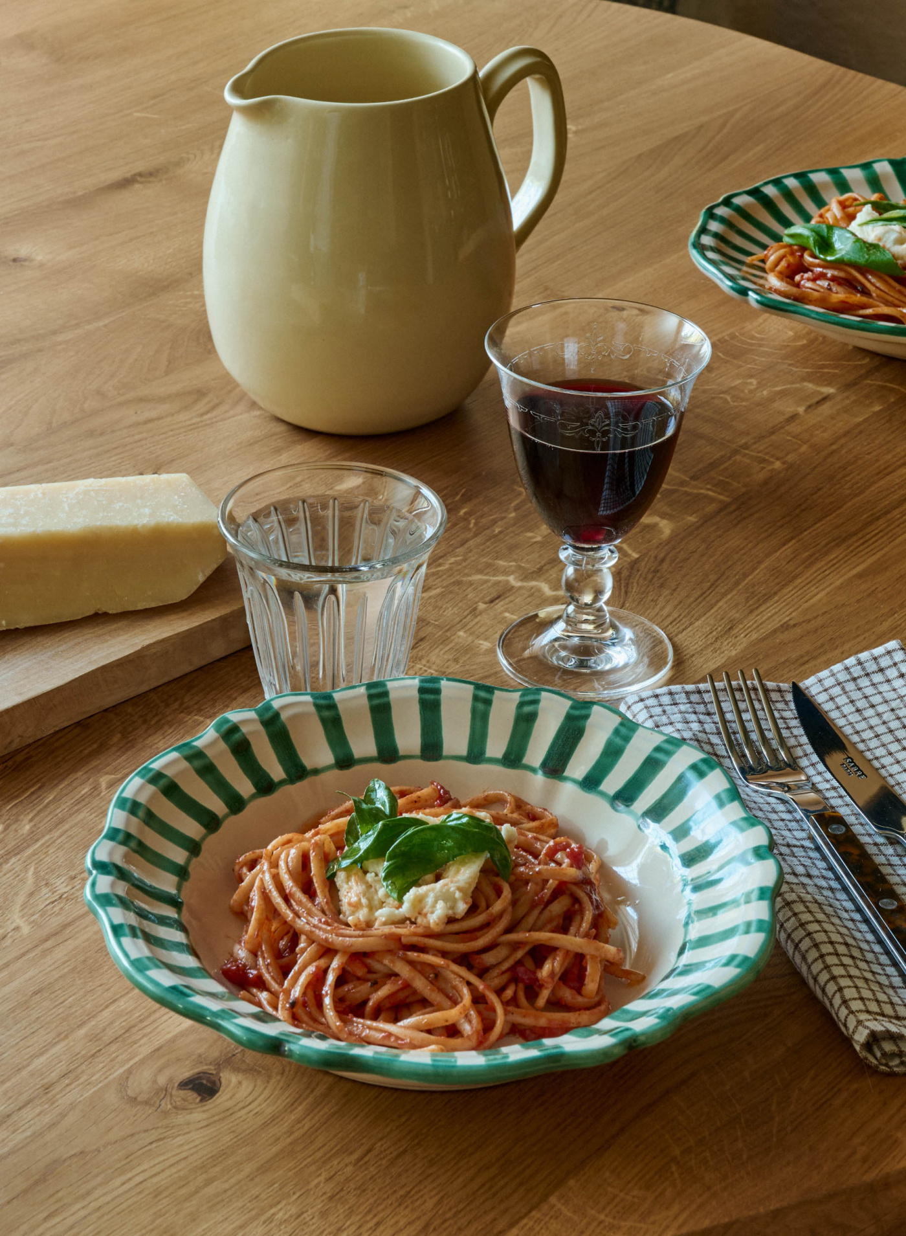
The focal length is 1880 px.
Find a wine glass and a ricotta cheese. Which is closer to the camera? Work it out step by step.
Wine glass: at (592, 474), depth ≈ 78.2 cm
Ricotta cheese: at (419, 897), depth ≈ 64.3 cm
Depths: 64.3 < 78.2
Closer: ricotta cheese
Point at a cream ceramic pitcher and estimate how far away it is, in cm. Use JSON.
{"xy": [371, 225], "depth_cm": 86.5}
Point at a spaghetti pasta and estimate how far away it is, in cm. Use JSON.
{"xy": [418, 964], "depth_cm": 64.0}
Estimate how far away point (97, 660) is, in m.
0.796
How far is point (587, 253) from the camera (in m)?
1.135
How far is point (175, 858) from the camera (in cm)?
65.9
